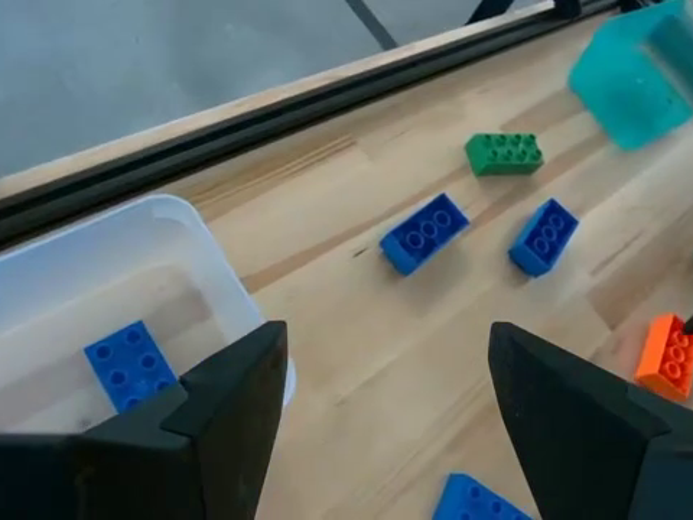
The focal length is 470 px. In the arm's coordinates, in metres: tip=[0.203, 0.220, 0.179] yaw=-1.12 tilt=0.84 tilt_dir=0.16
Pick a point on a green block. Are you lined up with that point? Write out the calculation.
Green block: pixel (503, 153)
Where the gripper would land if lowered vertically: (274, 432)
Gap right in the picture ≈ 0.179 m
Gap up in the picture ≈ 0.233 m
Picture right, in the arm's axes = (cos(yaw), sin(yaw)) = (cos(-1.12), sin(-1.12)) = (0.436, -0.900)
Picture up, in the arm's axes = (-sin(yaw), cos(yaw)) = (0.900, 0.436)
Move = gap right × picture right + gap up × picture up = 0.179 × (0.436, -0.900) + 0.233 × (0.900, 0.436) = (0.288, -0.060) m
Target = tip + move = (0.203, 0.220) + (0.288, -0.060) = (0.491, 0.160) m
Distance to move = √(0.288² + (-0.060)²) = 0.294 m
Lined up (within 0.02 m)? 0.294 ≥ 0.02, so no
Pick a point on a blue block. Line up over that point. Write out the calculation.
Blue block: pixel (416, 239)
Where the gripper would land if lowered vertically: (274, 432)
Gap right in the picture ≈ 0.090 m
Gap up in the picture ≈ 0.134 m
Picture right, in the arm's axes = (cos(yaw), sin(yaw)) = (cos(-1.12), sin(-1.12)) = (0.436, -0.900)
Picture up, in the arm's axes = (-sin(yaw), cos(yaw)) = (0.900, 0.436)
Move = gap right × picture right + gap up × picture up = 0.090 × (0.436, -0.900) + 0.134 × (0.900, 0.436) = (0.160, -0.023) m
Target = tip + move = (0.203, 0.220) + (0.160, -0.023) = (0.363, 0.197) m
Distance to move = √(0.160² + (-0.023)²) = 0.162 m
Lined up to begin with (within 0.02 m)? 0.162 ≥ 0.02, so no
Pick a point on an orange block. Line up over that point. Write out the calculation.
Orange block: pixel (670, 351)
Where the gripper would land if lowered vertically: (274, 432)
Gap right in the picture ≈ 0.308 m
Gap up in the picture ≈ 0.067 m
Picture right, in the arm's axes = (cos(yaw), sin(yaw)) = (cos(-1.12), sin(-1.12)) = (0.436, -0.900)
Picture up, in the arm's axes = (-sin(yaw), cos(yaw)) = (0.900, 0.436)
Move = gap right × picture right + gap up × picture up = 0.308 × (0.436, -0.900) + 0.067 × (0.900, 0.436) = (0.195, -0.248) m
Target = tip + move = (0.203, 0.220) + (0.195, -0.248) = (0.398, -0.028) m
Distance to move = √(0.195² + (-0.248)²) = 0.315 m
Lined up to begin with (within 0.02 m)? 0.315 ≥ 0.02, so no
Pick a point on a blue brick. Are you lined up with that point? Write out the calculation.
Blue brick: pixel (534, 252)
Where the gripper would land if lowered vertically: (274, 432)
Gap right in the picture ≈ 0.193 m
Gap up in the picture ≈ 0.139 m
Picture right, in the arm's axes = (cos(yaw), sin(yaw)) = (cos(-1.12), sin(-1.12)) = (0.436, -0.900)
Picture up, in the arm's axes = (-sin(yaw), cos(yaw)) = (0.900, 0.436)
Move = gap right × picture right + gap up × picture up = 0.193 × (0.436, -0.900) + 0.139 × (0.900, 0.436) = (0.209, -0.113) m
Target = tip + move = (0.203, 0.220) + (0.209, -0.113) = (0.412, 0.107) m
Distance to move = √(0.209² + (-0.113)²) = 0.238 m
Lined up (within 0.02 m)? 0.238 ≥ 0.02, so no
